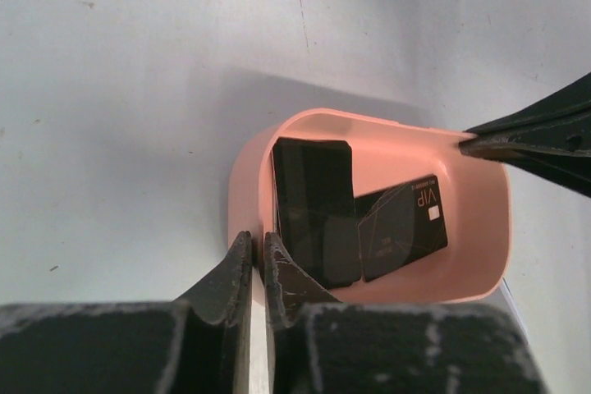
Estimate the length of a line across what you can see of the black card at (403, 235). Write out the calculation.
Actual size ≈ 5.3 cm
Opposite edges: (389, 188), (411, 262)
Apparent size = √((411 − 389)² + (262 − 188)²) = 77 px
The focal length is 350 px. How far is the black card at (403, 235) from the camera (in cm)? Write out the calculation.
Depth = focal length × actual size / apparent size = 350 × 5.3 / 77 = 24.1 cm
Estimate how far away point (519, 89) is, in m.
0.34
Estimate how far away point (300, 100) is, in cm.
21.2
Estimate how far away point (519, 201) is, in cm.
32.3
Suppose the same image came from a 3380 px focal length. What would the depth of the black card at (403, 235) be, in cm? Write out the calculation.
Depth = focal length × actual size / apparent size = 3380 × 5.3 / 77 = 232.6 cm
